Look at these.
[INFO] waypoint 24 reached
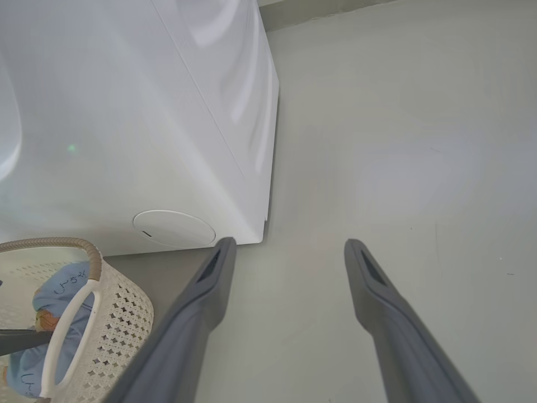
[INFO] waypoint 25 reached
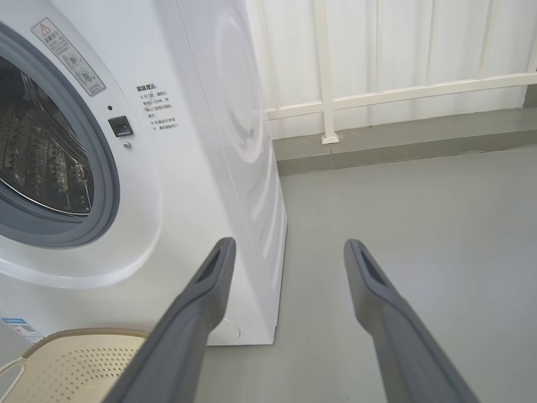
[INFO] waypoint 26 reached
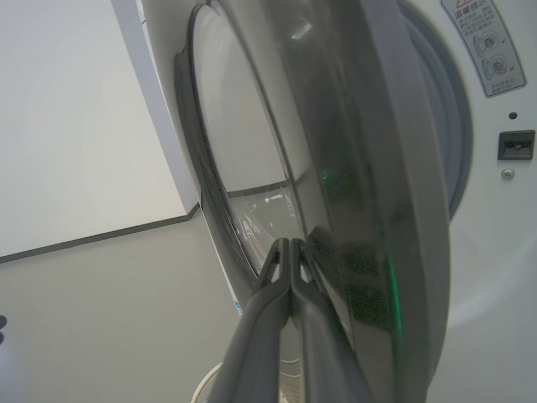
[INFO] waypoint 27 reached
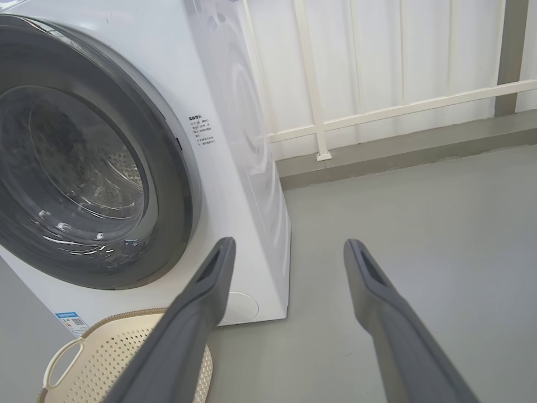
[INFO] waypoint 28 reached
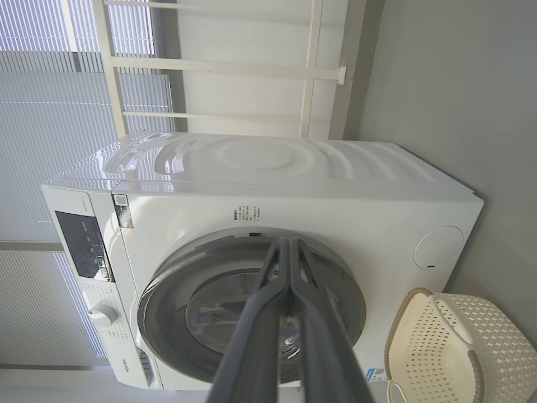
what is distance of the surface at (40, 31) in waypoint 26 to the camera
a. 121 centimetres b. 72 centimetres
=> a. 121 centimetres
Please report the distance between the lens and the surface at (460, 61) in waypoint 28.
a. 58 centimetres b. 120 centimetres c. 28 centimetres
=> a. 58 centimetres
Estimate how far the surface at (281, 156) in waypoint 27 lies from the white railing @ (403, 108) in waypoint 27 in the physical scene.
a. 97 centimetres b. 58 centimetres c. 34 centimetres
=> b. 58 centimetres
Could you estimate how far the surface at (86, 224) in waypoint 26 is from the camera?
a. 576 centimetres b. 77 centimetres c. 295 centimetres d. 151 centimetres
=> d. 151 centimetres
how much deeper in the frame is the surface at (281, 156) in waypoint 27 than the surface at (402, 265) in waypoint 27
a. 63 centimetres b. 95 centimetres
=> a. 63 centimetres
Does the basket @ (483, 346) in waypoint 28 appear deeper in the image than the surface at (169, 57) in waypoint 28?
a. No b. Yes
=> a. No
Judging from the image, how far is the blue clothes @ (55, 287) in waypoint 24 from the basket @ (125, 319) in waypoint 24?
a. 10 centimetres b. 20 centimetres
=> a. 10 centimetres
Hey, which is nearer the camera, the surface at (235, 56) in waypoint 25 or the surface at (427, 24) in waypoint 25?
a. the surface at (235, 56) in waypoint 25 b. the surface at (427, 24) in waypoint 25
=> a. the surface at (235, 56) in waypoint 25
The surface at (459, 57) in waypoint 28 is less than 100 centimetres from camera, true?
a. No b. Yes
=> b. Yes
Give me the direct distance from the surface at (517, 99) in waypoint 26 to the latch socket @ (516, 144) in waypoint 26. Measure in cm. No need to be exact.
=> 3 centimetres
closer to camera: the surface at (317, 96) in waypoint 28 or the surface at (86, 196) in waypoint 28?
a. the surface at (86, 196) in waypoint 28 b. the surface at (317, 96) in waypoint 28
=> a. the surface at (86, 196) in waypoint 28
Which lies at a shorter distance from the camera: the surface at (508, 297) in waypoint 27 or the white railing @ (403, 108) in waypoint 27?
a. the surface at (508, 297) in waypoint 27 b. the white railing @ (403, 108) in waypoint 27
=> a. the surface at (508, 297) in waypoint 27
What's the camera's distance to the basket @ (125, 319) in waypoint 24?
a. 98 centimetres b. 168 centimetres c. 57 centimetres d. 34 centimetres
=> d. 34 centimetres
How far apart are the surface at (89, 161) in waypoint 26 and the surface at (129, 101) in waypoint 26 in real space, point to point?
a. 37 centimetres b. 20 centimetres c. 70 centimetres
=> a. 37 centimetres
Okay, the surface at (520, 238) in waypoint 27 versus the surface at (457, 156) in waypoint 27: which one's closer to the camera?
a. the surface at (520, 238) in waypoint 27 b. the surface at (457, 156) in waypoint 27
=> a. the surface at (520, 238) in waypoint 27
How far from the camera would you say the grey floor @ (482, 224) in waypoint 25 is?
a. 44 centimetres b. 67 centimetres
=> b. 67 centimetres
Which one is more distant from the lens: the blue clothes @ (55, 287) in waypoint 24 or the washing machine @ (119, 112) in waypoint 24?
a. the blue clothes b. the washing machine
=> a. the blue clothes
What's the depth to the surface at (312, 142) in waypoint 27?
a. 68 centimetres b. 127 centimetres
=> b. 127 centimetres
